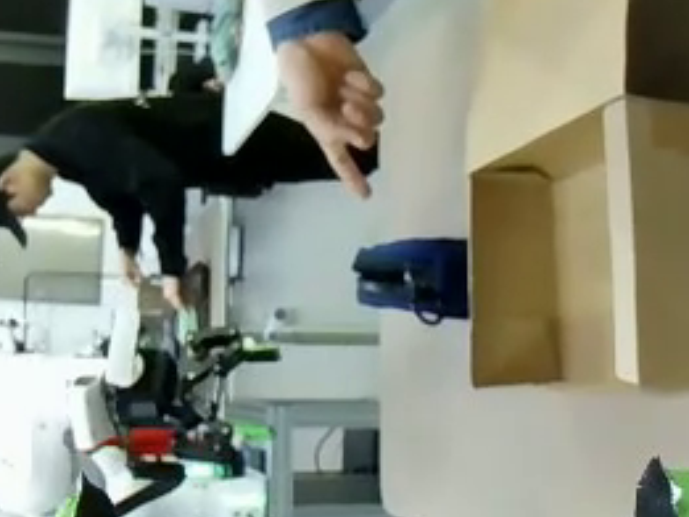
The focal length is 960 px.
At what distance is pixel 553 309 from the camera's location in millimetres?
818

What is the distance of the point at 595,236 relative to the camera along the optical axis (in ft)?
2.506

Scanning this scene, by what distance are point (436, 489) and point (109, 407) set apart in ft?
1.244

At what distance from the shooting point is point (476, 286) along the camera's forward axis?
78.7cm

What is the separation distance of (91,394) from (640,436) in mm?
520

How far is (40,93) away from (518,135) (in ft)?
21.014

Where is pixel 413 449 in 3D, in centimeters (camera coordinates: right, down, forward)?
(8.1, 22.9, 113.6)

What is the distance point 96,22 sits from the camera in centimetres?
441.1

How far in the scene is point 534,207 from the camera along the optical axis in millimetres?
821

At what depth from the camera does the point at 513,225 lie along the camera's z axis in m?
0.811

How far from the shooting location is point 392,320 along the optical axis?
1.222 m

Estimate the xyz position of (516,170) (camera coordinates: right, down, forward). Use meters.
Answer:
(0.141, -0.072, 0.781)

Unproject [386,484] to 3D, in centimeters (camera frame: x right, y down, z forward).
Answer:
(5.3, 28.8, 120.7)

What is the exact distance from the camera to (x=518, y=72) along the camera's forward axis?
2.397 feet

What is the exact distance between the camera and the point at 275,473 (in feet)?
7.830
